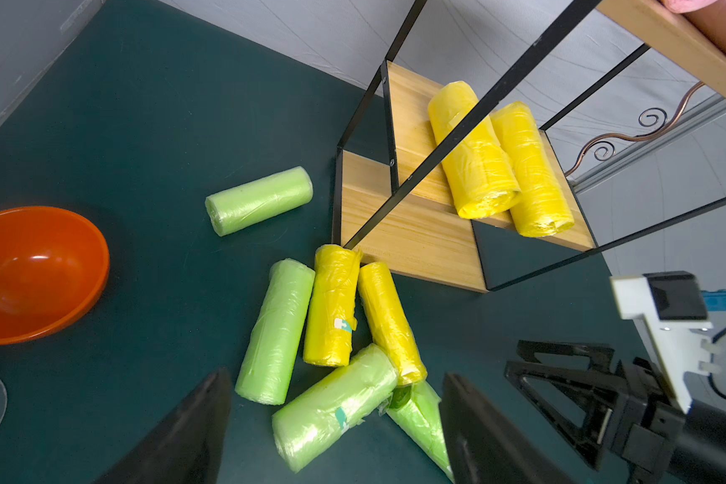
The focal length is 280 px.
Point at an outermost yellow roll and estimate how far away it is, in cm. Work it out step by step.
Location: (392, 336)
Opposite edges: (370, 331), (405, 318)
Apparent size = √((405 - 370)² + (331 - 318)²) = 37 px
Actual size ≈ 4.5 cm
Depth = focal length · actual size / apparent size = 280 · 4.5 / 37 = 34.1 cm
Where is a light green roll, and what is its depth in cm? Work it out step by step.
Location: (264, 198)
Opposite edges: (210, 217), (311, 182)
Apparent size = √((311 - 210)² + (217 - 182)²) = 107 px
Actual size ≈ 13.9 cm
Depth = focal length · actual size / apparent size = 280 · 13.9 / 107 = 36.4 cm
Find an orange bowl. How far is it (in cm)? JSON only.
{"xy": [24, 264], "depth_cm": 25.9}
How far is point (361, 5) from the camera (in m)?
0.517
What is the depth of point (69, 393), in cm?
25.0
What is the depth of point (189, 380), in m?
0.286
